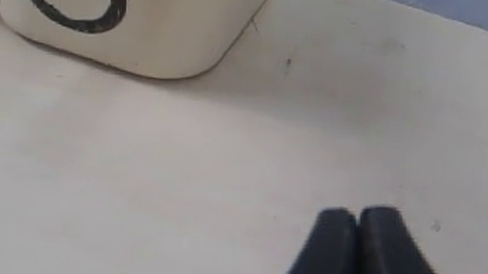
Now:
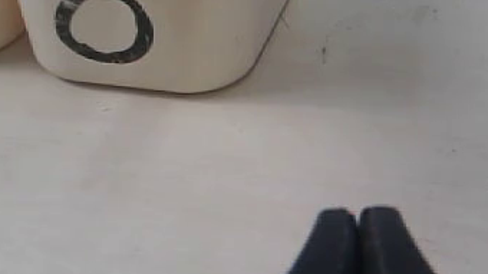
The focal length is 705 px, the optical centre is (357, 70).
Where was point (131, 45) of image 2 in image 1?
[100, 16]
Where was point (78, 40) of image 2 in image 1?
[46, 0]
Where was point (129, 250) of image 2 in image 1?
[59, 224]
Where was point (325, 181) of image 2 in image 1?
[268, 192]
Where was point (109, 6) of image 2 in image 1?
out of view
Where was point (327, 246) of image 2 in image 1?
on the gripper
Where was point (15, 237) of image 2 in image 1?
out of view
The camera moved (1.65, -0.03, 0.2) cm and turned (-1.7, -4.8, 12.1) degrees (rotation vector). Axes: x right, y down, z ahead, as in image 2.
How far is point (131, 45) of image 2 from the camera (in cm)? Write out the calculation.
In image 1: (100, 16)
Lens distortion: small
Corrected for the turn = (100, 16) rotated by (1.7, 4.8, -12.1) degrees = (157, 44)
Shift in x = 157 − 131 = 26 px
Pixels from centre = 157 − 357 = -200 px
Depth = (focal length × move right − pixels from centre × move ahead) ÷ shift = (705 × 1.65 − (-200) × 0.2) ÷ 26 = (1163.25 − (-40)) ÷ 26 = 1203.25 ÷ 26 = 46.3 cm
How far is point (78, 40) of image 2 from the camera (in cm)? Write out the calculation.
In image 1: (46, 0)
Lens distortion: small
Corrected for the turn = (46, 0) rotated by (1.7, 4.8, -12.1) degrees = (104, 40)
Shift in x = 104 − 78 = 26 px
Pixels from centre = 104 − 357 = -253 px
Depth = (focal length × move right − pixels from centre × move ahead) ÷ shift = (705 × 1.65 − (-253) × 0.2) ÷ 26 = (1163.25 − (-50.6)) ÷ 26 = 1213.85 ÷ 26 = 46.7 cm
